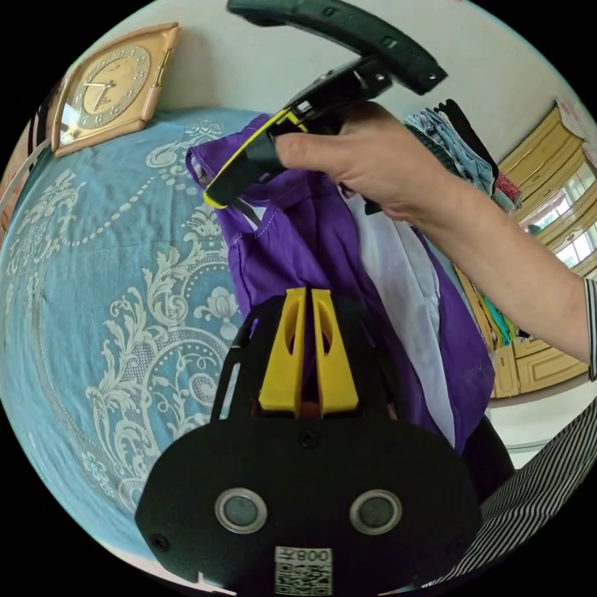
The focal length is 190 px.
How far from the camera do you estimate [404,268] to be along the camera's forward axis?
13.33 inches

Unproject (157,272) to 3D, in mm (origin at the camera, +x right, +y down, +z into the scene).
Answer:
(-190, -35, 209)

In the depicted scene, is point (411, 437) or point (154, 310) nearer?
point (411, 437)

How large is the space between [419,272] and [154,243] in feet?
1.586

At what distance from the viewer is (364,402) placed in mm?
61

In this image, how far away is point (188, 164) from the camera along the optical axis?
287 mm

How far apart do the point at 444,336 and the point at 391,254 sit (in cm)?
22.0

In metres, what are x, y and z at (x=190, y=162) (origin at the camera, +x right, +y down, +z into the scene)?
(-0.230, -0.280, 0.291)

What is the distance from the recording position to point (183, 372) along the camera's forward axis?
0.593ft

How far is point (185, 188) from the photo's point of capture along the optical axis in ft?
0.891

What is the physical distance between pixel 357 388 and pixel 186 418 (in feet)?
0.662

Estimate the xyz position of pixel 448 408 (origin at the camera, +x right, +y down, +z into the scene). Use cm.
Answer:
(26.1, 19.7, 22.8)

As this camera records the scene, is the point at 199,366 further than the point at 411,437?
Yes

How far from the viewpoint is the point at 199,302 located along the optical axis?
0.218 meters

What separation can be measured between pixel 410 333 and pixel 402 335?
0.083 feet

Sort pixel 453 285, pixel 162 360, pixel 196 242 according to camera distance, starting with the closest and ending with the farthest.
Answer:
pixel 162 360, pixel 196 242, pixel 453 285

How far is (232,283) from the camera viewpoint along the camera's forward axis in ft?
0.794

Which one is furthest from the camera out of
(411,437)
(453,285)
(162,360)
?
(453,285)

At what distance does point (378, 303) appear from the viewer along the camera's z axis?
28.9cm

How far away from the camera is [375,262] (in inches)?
12.92

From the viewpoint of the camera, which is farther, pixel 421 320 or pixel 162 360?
pixel 421 320

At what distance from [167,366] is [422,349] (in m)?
0.401

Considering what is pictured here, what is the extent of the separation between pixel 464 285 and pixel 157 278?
31.64 inches
